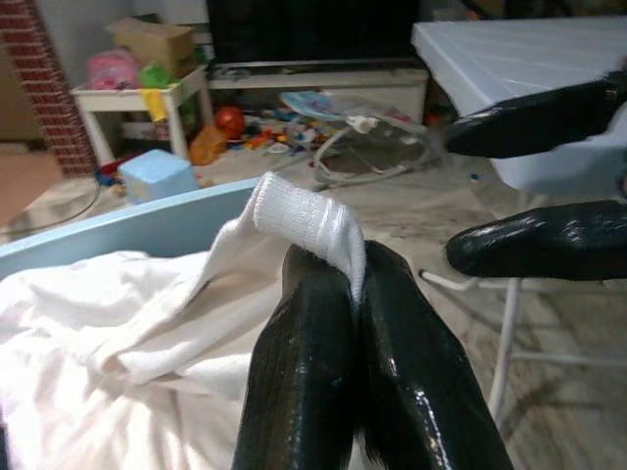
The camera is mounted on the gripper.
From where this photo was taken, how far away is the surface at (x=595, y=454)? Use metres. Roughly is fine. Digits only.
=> 0.83
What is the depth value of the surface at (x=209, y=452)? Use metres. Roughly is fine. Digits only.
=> 0.21
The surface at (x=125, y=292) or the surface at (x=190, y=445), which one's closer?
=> surface at (x=190, y=445)
